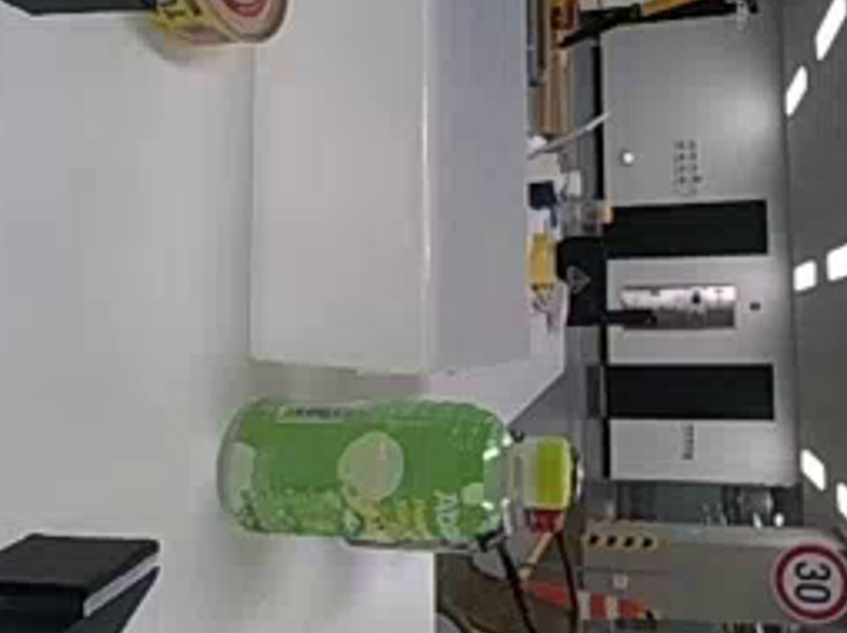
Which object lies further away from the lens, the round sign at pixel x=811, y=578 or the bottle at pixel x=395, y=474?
Between the round sign at pixel x=811, y=578 and the bottle at pixel x=395, y=474, the one lying at greater depth is the round sign.

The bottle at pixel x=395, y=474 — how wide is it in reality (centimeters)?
The real-world width of the bottle at pixel x=395, y=474 is close to 6 cm.

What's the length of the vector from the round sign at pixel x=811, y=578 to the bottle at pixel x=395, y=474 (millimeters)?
The vector from the round sign at pixel x=811, y=578 to the bottle at pixel x=395, y=474 has a length of 4728 mm.

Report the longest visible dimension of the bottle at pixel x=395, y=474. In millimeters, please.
The estimate for the length of the bottle at pixel x=395, y=474 is 157 mm.

